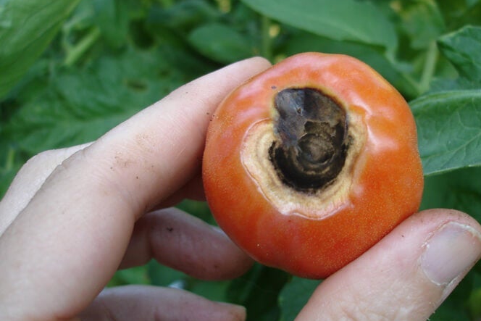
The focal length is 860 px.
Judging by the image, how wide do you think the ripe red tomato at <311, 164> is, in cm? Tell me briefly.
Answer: To grasp the ripe red tomato at <311, 164>, the gripper must open about 5.0 cm.
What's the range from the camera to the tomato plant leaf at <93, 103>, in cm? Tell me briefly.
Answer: The estimated depth of the tomato plant leaf at <93, 103> from the camera is 32.9 cm.
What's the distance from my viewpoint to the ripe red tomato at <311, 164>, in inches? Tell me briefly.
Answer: The z-distance from the camera to the ripe red tomato at <311, 164> is 7.7 in.
